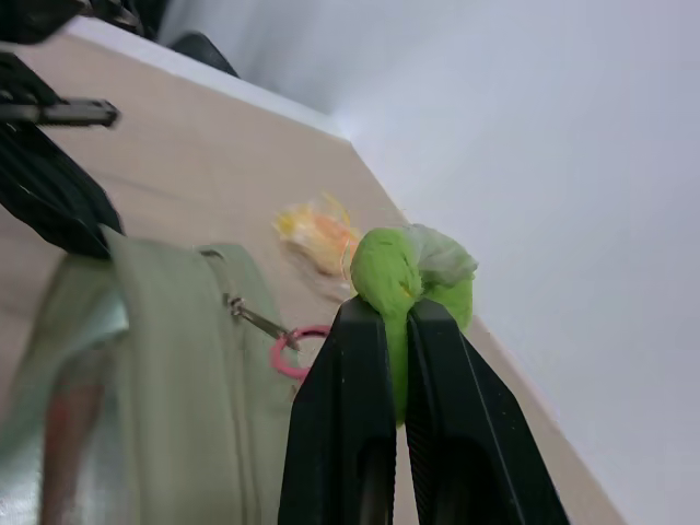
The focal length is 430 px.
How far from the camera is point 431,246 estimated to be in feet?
0.33

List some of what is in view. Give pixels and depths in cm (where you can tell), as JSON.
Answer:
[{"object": "pink ring", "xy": [293, 351]}, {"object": "green plush keychain", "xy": [406, 275], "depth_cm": 8.6}]

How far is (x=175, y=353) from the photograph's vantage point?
15.6cm

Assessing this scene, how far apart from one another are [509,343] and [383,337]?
24.41 inches

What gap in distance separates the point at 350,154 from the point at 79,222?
73.9cm

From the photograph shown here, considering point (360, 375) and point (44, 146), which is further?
point (44, 146)

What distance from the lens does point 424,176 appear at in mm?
763

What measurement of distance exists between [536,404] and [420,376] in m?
0.61

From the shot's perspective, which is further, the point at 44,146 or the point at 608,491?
the point at 608,491

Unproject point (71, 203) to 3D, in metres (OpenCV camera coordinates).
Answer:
(-0.114, -0.024, 0.177)

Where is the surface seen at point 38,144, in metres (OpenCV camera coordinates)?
(-0.134, -0.051, 0.186)

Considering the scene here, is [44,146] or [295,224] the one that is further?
[295,224]

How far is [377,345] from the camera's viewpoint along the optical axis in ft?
0.23

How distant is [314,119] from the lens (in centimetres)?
89.7

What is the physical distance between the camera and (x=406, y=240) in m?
0.09

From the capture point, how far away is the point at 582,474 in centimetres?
52.6

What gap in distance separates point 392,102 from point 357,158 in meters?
0.13

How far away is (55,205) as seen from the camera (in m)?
0.17
